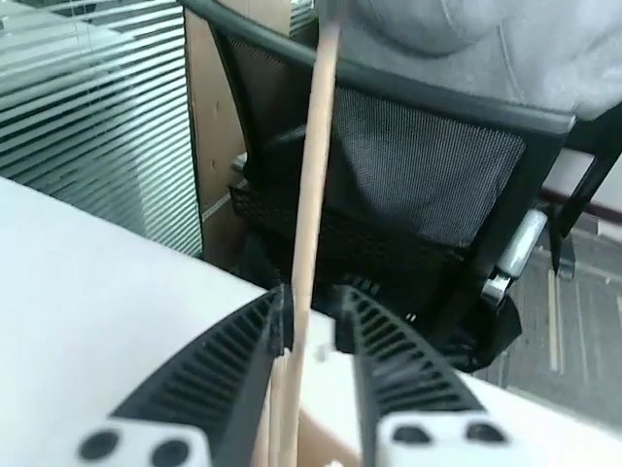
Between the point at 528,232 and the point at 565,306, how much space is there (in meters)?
0.877

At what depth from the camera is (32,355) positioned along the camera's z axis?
1.130 feet

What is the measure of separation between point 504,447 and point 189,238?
1233 mm

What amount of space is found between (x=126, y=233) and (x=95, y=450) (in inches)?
17.11

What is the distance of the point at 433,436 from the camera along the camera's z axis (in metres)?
0.075

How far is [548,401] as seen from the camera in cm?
117.0

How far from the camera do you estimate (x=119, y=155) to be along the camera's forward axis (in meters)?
0.922

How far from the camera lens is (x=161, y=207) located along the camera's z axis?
1.100 metres

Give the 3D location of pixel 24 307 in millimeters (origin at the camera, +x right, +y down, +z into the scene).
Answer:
(-253, 63, 377)

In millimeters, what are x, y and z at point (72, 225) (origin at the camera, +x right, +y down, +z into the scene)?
(-262, -9, 467)

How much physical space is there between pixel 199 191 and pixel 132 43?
421 millimetres

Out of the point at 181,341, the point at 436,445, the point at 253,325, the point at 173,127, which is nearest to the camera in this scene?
the point at 436,445

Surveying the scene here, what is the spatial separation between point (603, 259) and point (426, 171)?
151.2 cm

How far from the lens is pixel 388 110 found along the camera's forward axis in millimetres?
509

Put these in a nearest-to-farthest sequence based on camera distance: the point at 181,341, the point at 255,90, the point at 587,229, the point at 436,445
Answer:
the point at 436,445, the point at 181,341, the point at 255,90, the point at 587,229

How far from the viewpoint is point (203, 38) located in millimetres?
993

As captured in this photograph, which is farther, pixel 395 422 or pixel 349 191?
pixel 349 191

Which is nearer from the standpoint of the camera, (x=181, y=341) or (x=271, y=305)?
(x=271, y=305)

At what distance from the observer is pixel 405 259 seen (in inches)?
27.20

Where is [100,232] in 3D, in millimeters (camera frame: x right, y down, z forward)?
(-232, -2, 465)

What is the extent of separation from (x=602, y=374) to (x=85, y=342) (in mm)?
1378

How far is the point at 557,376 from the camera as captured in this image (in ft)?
4.062

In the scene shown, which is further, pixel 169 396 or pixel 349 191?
pixel 349 191
